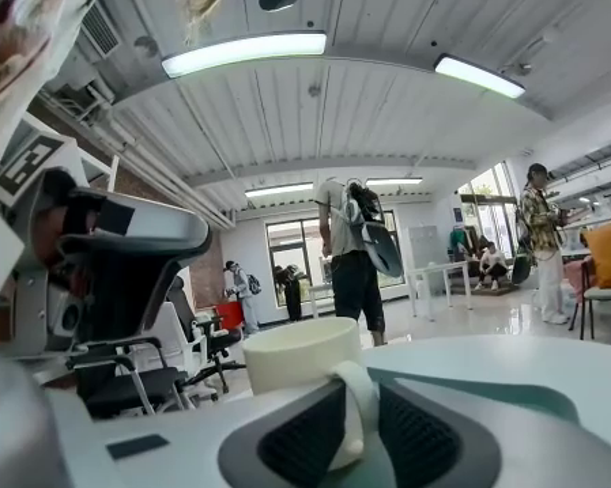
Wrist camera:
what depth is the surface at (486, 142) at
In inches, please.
The camera sees the surface at (486, 142) at a depth of 109.7 inches.
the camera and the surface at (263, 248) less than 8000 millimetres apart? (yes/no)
yes
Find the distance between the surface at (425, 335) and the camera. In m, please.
From the lens, the surface at (425, 335) is about 1.947 metres away.
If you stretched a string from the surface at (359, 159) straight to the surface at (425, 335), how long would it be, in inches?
The segment joining the surface at (359, 159) and the surface at (425, 335) has a length of 121.3 inches.
